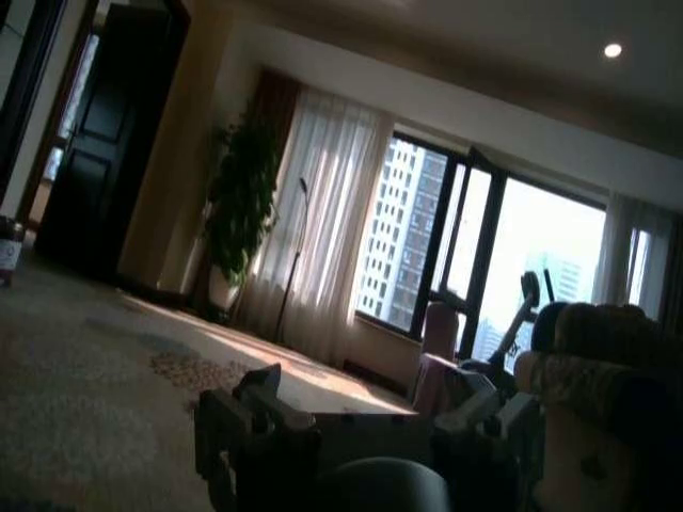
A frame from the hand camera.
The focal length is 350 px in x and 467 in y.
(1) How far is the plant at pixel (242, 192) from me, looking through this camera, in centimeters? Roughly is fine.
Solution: 331 centimeters
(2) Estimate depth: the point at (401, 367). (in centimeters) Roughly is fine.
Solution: 381 centimeters
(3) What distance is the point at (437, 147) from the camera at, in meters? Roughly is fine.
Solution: 4.24 meters
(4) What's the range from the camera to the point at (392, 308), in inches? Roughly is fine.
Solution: 161 inches
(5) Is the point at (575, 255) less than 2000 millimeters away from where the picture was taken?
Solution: No
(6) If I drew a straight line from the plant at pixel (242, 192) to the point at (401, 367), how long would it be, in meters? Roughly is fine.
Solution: 2.16 meters
